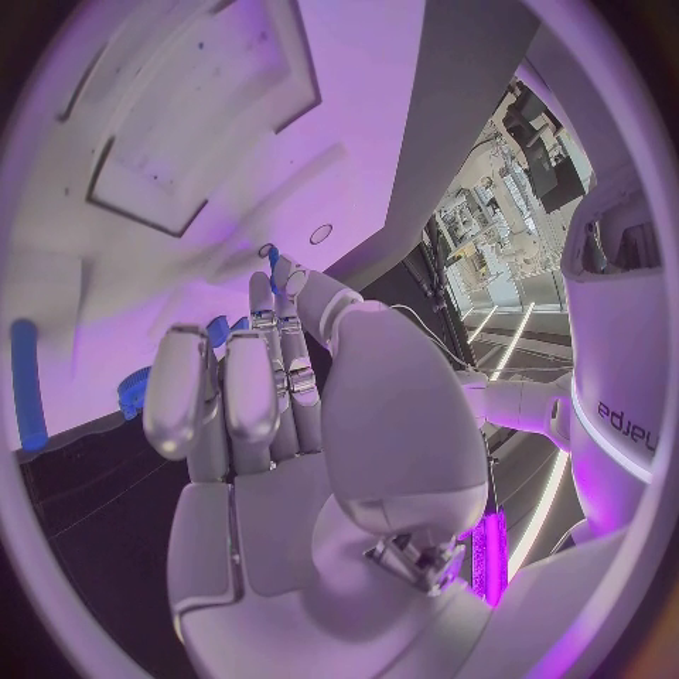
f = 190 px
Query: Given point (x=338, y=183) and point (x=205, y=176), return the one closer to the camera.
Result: The nearer one is point (x=205, y=176).
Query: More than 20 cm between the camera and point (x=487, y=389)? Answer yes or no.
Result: yes
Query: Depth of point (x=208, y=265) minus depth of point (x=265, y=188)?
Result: That's about 2.0 cm.
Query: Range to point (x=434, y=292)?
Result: 63.4 cm from the camera.
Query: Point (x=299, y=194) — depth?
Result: The depth is 10.3 cm.
